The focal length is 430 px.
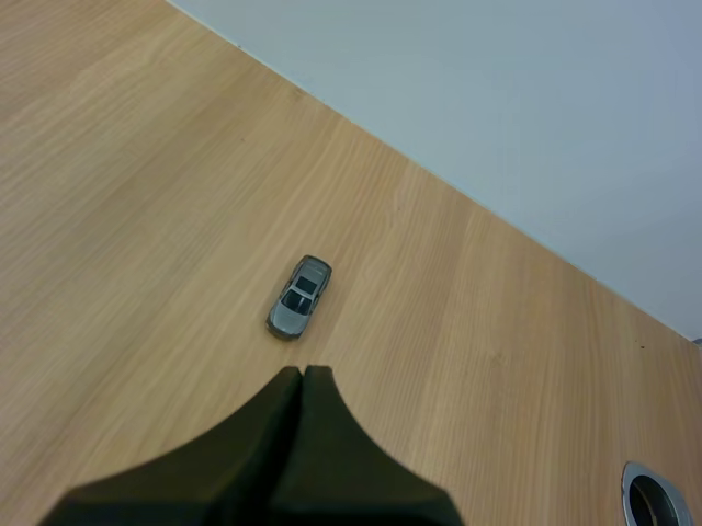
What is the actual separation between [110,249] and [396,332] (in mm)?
212

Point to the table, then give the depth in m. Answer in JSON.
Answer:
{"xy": [133, 164], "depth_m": 0.310}

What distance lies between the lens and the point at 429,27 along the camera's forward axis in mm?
339

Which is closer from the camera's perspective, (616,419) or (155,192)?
(155,192)

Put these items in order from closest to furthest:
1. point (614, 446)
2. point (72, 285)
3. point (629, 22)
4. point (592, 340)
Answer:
1. point (72, 285)
2. point (629, 22)
3. point (614, 446)
4. point (592, 340)

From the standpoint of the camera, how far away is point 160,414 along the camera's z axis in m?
0.244

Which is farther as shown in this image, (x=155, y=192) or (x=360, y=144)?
(x=360, y=144)

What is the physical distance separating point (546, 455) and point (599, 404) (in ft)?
0.301

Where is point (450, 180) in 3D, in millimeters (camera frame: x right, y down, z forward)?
(101, -92, 446)

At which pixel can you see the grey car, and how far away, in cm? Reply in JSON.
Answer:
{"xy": [298, 297], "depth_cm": 29.5}

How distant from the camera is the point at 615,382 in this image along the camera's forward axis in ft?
1.366

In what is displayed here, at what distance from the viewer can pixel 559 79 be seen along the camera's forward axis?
332 millimetres

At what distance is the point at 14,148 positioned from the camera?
280 millimetres

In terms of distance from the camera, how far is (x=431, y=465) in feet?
0.978

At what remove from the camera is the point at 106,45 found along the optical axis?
350 mm

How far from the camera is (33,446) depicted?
0.702 feet

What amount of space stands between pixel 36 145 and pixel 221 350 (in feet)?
0.621

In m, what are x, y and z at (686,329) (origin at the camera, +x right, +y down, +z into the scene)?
(0.387, 0.072, 0.490)

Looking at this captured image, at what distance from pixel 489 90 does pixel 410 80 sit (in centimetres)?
6.9
